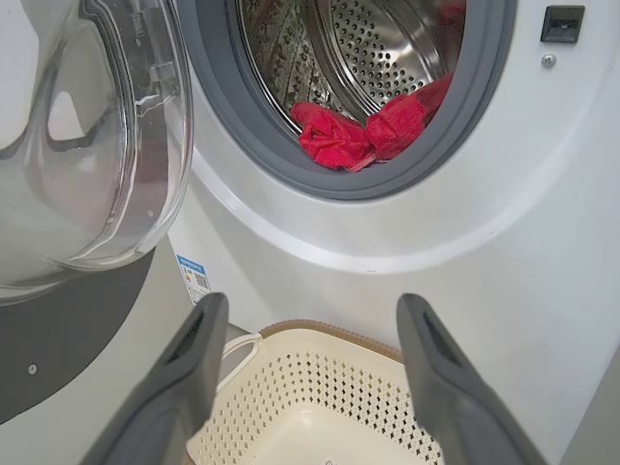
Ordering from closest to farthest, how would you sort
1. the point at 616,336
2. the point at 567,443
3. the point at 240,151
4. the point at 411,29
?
the point at 616,336 → the point at 567,443 → the point at 240,151 → the point at 411,29

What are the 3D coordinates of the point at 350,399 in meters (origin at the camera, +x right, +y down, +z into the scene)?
(0.053, 0.223, 0.557)

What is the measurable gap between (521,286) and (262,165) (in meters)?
0.307

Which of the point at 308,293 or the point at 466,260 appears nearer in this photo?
the point at 466,260

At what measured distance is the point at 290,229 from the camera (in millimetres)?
535

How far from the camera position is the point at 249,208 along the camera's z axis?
1.840ft

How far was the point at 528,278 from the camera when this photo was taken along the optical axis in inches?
14.25

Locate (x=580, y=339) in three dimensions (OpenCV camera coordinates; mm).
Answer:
(229, 91, 360)

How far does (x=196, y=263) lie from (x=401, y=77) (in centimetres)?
46.4

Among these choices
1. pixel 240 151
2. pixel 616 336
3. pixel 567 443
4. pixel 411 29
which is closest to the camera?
pixel 616 336

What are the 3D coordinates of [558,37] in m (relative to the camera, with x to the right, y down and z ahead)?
(0.161, -0.127, 0.291)

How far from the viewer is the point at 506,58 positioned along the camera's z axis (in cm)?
31.7

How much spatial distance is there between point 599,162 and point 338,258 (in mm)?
274

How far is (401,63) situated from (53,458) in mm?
809

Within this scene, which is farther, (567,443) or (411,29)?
(411,29)

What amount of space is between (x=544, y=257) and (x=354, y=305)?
0.728 ft

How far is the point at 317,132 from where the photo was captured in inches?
20.76

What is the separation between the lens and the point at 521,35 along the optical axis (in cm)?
30.5

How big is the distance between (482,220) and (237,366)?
0.324 m

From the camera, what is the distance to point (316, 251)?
0.519m

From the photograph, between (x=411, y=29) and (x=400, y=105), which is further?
(x=411, y=29)

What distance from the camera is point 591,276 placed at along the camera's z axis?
0.330m

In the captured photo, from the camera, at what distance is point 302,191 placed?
50.2cm
